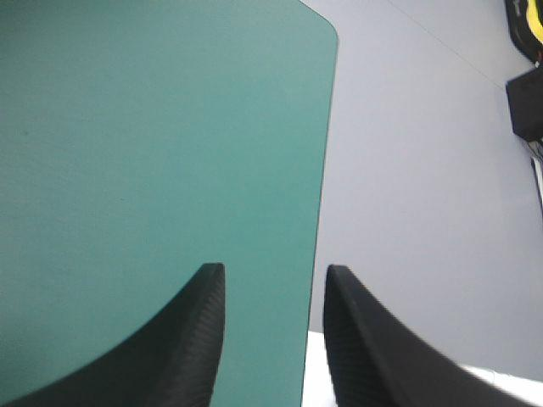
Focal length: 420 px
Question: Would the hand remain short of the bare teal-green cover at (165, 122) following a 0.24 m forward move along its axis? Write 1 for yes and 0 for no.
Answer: 1

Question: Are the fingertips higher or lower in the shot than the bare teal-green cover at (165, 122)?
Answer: lower

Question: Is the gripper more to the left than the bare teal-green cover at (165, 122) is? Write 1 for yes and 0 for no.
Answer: 0

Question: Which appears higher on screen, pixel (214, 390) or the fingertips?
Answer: the fingertips

